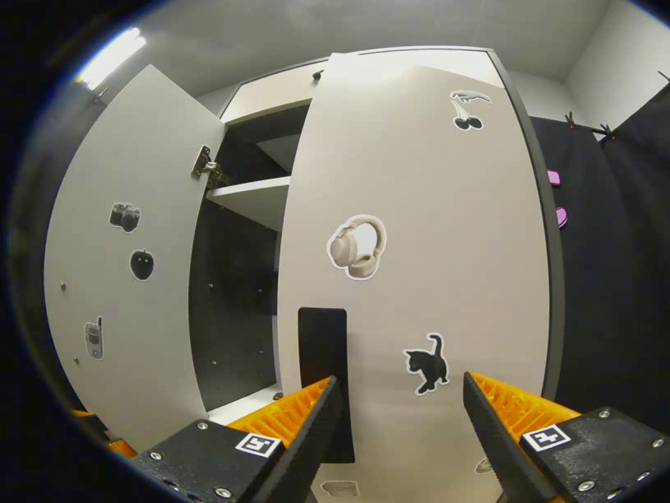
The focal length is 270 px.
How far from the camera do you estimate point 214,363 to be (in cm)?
40.9

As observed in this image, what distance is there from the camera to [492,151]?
0.742 feet

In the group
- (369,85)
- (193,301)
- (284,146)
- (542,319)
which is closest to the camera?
(542,319)

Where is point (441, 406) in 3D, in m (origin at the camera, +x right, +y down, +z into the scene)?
(0.088, 0.164, 0.189)

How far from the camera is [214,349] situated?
416 millimetres

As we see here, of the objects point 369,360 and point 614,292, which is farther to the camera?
point 614,292

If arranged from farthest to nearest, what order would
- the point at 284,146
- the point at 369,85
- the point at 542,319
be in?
the point at 284,146 > the point at 369,85 > the point at 542,319

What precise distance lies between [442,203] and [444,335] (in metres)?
0.138

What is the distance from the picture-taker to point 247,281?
0.538 m

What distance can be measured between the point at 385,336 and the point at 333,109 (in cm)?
29.2

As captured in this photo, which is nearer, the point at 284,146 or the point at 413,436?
the point at 413,436

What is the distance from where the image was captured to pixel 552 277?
0.185 m

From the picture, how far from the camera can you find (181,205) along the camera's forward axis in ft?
1.149

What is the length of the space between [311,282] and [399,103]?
25.5 centimetres

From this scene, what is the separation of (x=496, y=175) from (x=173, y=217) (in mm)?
426

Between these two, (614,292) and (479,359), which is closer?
(479,359)

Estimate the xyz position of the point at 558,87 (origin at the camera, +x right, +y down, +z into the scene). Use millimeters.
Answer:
(1454, -1367, 972)

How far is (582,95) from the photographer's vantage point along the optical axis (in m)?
0.808

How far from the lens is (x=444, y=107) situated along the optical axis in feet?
0.827

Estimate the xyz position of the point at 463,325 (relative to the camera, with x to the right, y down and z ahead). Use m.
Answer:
(0.109, 0.075, 0.202)

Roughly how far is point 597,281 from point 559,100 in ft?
4.939

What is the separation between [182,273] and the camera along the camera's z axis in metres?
0.358

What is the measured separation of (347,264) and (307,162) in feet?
0.431
